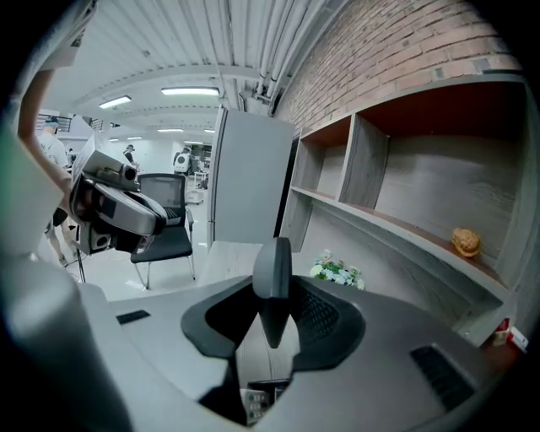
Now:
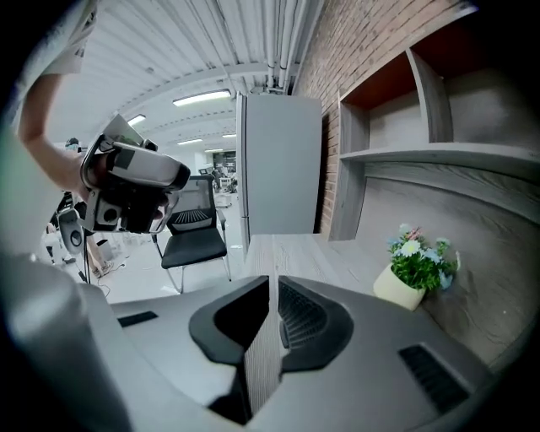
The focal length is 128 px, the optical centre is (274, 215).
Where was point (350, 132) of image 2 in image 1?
[304, 167]
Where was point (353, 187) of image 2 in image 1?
[299, 212]
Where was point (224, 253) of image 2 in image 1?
[190, 252]
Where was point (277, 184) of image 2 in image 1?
[243, 195]
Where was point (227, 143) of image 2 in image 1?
[208, 138]
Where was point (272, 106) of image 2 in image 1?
[250, 127]
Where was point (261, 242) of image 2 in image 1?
[221, 248]
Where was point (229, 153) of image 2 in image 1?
[209, 147]
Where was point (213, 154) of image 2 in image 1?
[191, 145]
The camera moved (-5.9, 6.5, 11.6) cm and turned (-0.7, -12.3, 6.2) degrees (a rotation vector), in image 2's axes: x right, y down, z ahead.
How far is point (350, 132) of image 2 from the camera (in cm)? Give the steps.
Match in image 1: (304, 167)
Lens distortion: too large to triangulate
Estimated depth ≈ 37.1 cm
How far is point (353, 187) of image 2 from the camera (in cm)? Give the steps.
Match in image 1: (299, 212)
Lens distortion: too large to triangulate
Estimated depth ≈ 43.6 cm
